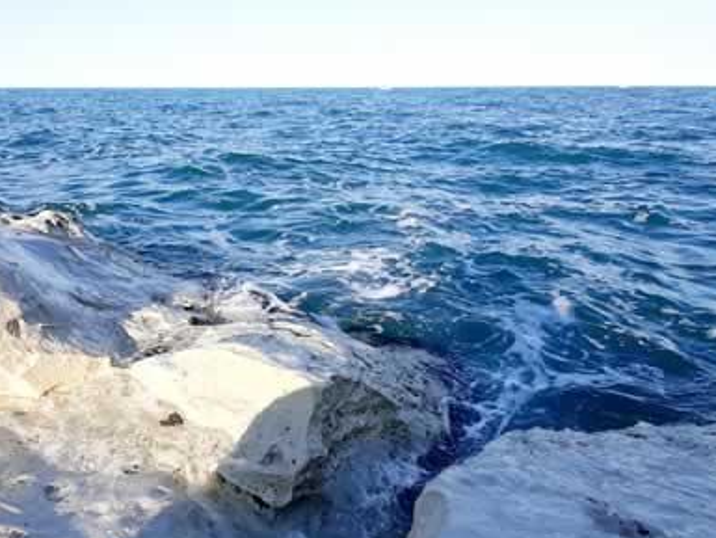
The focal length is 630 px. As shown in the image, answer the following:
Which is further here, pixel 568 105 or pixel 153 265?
pixel 568 105

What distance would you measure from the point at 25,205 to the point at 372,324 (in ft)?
22.9

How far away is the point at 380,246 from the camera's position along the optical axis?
9508 mm

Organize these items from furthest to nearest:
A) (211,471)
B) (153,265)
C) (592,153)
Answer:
(592,153), (153,265), (211,471)

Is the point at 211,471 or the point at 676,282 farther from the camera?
the point at 676,282

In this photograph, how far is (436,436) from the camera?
4762 mm

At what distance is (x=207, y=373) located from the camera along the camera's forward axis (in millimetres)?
3798

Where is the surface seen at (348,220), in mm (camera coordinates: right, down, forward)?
(-199, -800, 10942)

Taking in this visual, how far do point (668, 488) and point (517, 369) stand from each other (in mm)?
2880

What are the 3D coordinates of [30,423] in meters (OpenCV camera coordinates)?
(-2.08, 0.98, 3.71)

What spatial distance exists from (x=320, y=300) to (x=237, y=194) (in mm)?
5650

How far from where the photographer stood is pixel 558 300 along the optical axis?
7912mm

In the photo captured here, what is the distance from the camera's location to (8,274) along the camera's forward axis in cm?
430

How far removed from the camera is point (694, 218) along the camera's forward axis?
37.9 ft

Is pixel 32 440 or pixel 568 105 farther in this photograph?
pixel 568 105

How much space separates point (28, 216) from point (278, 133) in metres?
18.2

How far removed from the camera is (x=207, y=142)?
66.2ft

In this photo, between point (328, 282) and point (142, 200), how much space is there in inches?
207

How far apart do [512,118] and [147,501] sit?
101 ft

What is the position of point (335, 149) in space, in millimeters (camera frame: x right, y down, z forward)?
(-761, -3565, 19632)

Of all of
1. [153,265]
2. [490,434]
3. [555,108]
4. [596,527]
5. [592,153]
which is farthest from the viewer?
[555,108]

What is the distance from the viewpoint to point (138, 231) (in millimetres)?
9300

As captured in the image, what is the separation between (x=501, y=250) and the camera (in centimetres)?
964
